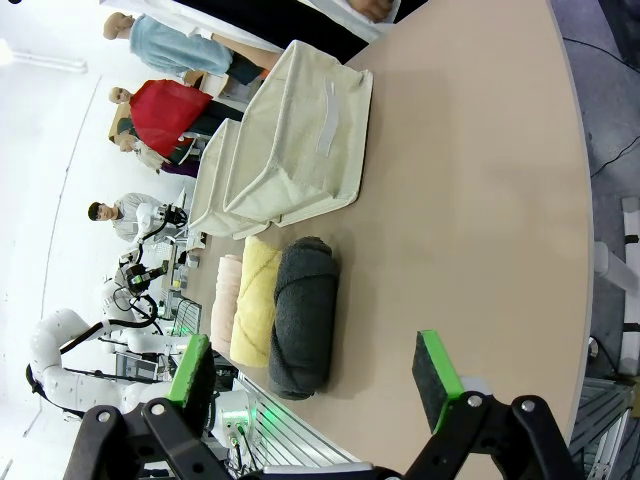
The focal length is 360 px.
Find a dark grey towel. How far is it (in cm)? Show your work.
Position in the image: (307, 274)
Opposite edges: (276, 315), (333, 321)
Apparent size = √((333 - 276)² + (321 - 315)²) = 57 px
Actual size ≈ 7.4 cm
Depth = focal length · actual size / apparent size = 360 · 7.4 / 57 = 46.7 cm
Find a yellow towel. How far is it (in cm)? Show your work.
Position in the image: (254, 317)
Opposite edges: (247, 365), (264, 244)
Apparent size = √((264 - 247)² + (365 - 244)²) = 122 px
Actual size ≈ 21.4 cm
Depth = focal length · actual size / apparent size = 360 · 21.4 / 122 = 63.1 cm
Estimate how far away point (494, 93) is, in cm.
31.2
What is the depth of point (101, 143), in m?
4.980
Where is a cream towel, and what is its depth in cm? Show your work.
Position in the image: (230, 269)
Opposite edges: (217, 351), (232, 255)
Apparent size = √((232 - 217)² + (351 - 255)²) = 97 px
Actual size ≈ 21.7 cm
Depth = focal length · actual size / apparent size = 360 · 21.7 / 97 = 80.5 cm
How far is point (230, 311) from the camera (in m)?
0.764
